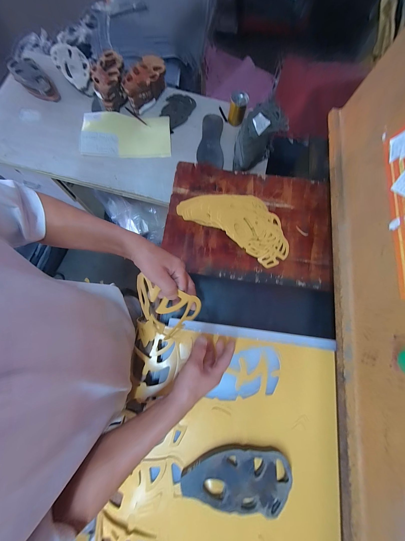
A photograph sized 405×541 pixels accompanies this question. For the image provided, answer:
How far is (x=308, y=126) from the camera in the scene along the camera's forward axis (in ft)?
4.136

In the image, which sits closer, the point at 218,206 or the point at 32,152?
the point at 218,206

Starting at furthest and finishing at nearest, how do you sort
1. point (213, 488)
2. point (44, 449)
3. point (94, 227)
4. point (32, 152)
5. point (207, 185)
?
1. point (32, 152)
2. point (207, 185)
3. point (213, 488)
4. point (94, 227)
5. point (44, 449)

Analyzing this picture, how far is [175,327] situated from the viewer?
15.31 inches

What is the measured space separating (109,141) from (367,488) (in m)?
1.244

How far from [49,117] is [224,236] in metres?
0.923

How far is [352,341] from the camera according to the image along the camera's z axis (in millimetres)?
435

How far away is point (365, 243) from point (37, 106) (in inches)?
51.27

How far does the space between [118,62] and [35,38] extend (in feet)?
5.016

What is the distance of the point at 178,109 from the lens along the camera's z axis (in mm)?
839

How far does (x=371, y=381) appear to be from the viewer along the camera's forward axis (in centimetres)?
39.0

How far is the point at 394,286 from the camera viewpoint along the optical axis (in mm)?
372

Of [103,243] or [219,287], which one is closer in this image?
[103,243]

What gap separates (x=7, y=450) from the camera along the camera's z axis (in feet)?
0.569

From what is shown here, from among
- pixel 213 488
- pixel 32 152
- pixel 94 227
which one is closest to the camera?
pixel 94 227

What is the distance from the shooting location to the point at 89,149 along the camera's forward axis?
76.6cm

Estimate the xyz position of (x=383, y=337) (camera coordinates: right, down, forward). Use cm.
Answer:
(36.2, 13.4, 38.1)

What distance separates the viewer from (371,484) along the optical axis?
1.195 feet

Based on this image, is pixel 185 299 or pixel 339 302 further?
pixel 339 302

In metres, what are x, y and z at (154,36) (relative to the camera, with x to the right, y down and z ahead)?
(-0.282, -1.368, 1.118)

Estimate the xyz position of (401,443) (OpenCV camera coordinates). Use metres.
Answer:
(0.343, 0.298, 0.330)

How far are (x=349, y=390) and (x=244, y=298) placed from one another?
0.301 metres

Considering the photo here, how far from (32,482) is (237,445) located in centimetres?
38.0
